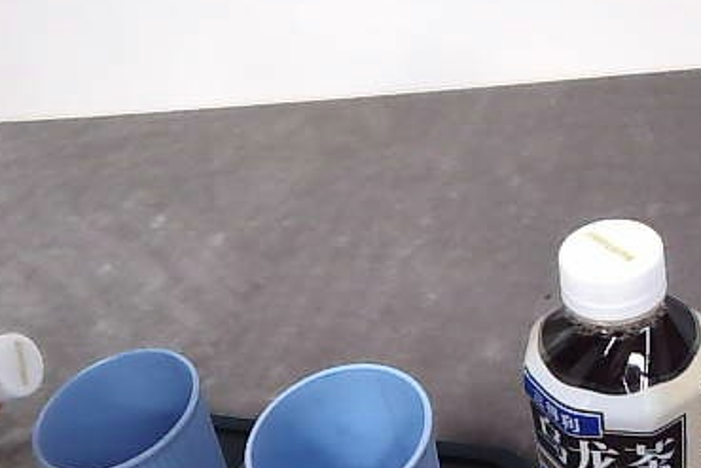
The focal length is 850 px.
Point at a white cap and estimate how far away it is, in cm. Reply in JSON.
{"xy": [612, 262], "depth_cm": 25.0}
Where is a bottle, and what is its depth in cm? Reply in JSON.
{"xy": [618, 364], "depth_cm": 25.8}
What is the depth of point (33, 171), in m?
0.87
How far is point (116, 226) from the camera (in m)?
0.75
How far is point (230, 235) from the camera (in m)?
0.70
